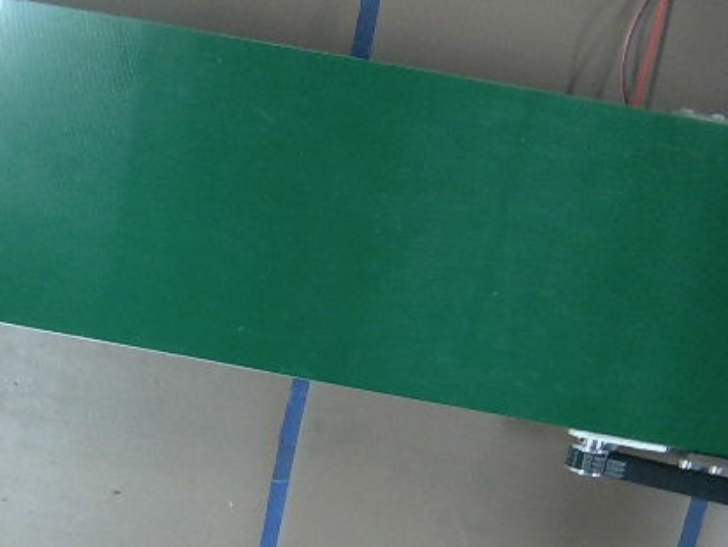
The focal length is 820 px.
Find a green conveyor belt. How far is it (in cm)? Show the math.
Pixel: (554, 259)
Edges: (253, 366), (310, 53)
Span in pixels = √((310 - 253)² + (366 - 53)²) = 318 px
Real span ≈ 14.5 cm
Distance from the camera = focal length × real span / span in pixels = 820 × 14.5 / 318 = 37.4 cm
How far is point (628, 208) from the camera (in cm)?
37.3
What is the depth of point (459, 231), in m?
0.377
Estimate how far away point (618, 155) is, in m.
0.368
